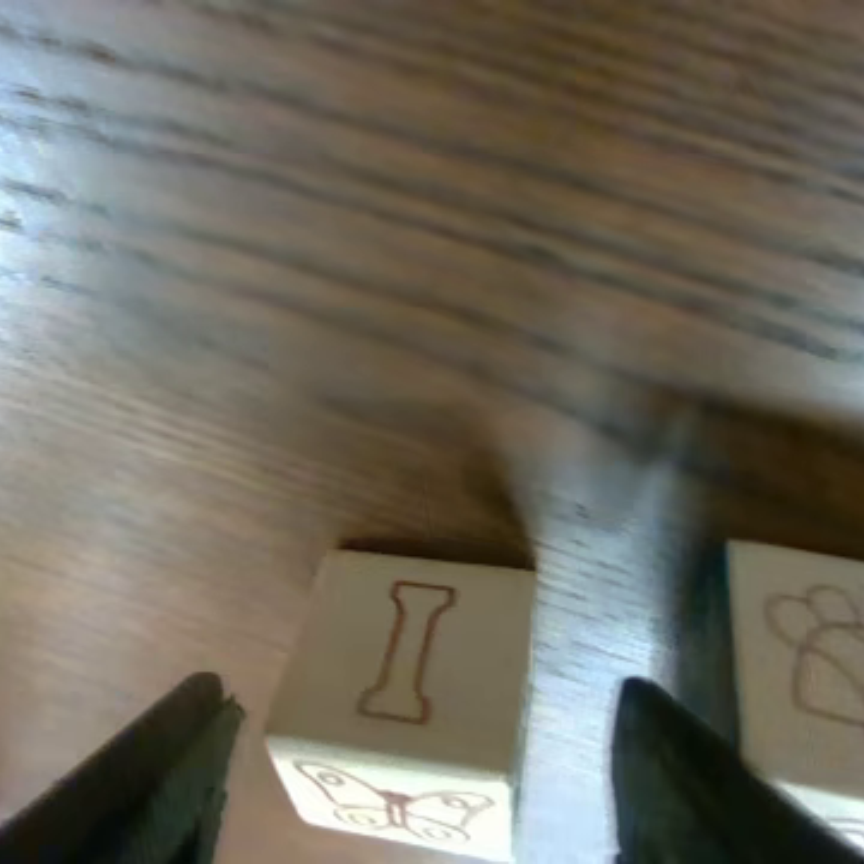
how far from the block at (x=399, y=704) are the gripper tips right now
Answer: Approximately 0.1 inches
